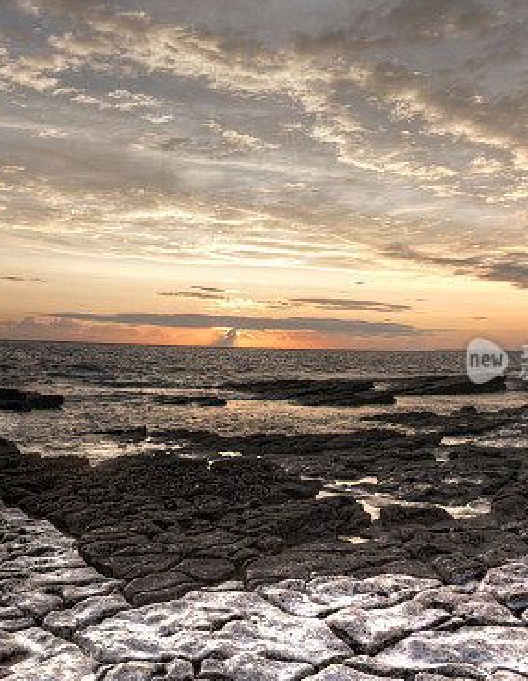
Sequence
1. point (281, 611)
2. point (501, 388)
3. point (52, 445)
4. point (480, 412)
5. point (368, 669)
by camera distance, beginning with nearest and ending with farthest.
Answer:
point (368, 669) < point (281, 611) < point (52, 445) < point (480, 412) < point (501, 388)

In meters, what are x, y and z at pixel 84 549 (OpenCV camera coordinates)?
(-2.03, 2.39, 7.33)

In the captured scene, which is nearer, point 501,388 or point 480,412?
point 480,412

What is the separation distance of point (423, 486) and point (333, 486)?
1536 millimetres

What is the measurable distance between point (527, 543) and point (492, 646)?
2.85 m

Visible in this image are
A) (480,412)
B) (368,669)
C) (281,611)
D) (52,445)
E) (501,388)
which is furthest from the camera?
(501,388)

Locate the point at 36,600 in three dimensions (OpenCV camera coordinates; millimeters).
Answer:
(-2065, 2392, 5861)

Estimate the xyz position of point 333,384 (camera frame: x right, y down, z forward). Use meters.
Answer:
(3.67, 2.65, 36.45)

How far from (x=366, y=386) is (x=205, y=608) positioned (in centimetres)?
3040

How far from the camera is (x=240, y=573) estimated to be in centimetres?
668

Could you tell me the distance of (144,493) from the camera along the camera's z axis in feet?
33.3

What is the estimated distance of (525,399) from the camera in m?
32.6

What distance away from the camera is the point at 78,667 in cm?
459

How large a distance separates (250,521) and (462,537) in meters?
2.57

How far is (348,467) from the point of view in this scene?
13468 millimetres

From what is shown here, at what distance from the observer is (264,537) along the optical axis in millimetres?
7749

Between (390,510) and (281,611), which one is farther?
(390,510)

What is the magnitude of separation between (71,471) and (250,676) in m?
8.12

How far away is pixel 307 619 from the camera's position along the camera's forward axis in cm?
546

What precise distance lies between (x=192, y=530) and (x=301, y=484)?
3.54 meters

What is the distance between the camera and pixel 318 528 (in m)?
8.35

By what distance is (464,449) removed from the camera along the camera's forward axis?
51.4 feet

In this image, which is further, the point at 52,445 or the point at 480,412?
the point at 480,412
